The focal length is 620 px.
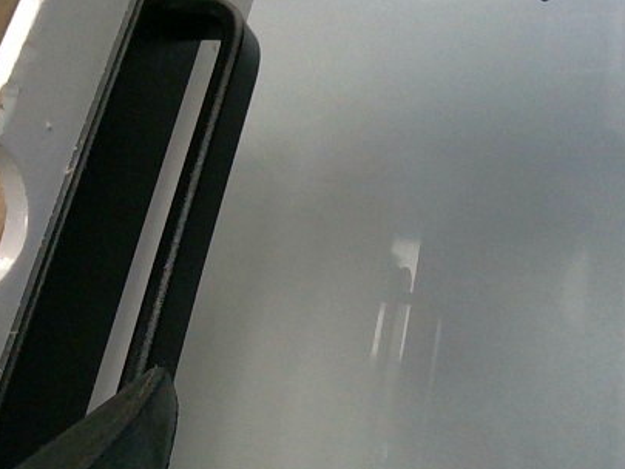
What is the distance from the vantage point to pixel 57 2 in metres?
0.162

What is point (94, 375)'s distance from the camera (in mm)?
170

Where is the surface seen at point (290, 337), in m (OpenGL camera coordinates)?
(-0.011, -0.055, -0.327)

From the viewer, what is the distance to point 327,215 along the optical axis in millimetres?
352

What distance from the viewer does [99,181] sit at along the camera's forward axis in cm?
17.1

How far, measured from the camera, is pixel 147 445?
3.51 inches

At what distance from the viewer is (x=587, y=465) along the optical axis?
0.245 m

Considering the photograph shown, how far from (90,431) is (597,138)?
0.970ft

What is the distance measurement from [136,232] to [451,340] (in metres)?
0.170

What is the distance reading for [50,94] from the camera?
16.1 cm

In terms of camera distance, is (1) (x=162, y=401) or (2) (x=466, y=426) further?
(2) (x=466, y=426)

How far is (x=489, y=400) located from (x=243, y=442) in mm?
126

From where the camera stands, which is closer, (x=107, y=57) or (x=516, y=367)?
(x=107, y=57)

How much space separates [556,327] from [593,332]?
0.64 inches

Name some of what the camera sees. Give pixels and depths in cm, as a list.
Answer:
- handle [210,172]: 17.0 cm

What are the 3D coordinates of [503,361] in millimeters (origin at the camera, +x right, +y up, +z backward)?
(89, -59, -279)

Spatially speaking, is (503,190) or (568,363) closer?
(568,363)

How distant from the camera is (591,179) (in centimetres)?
30.0
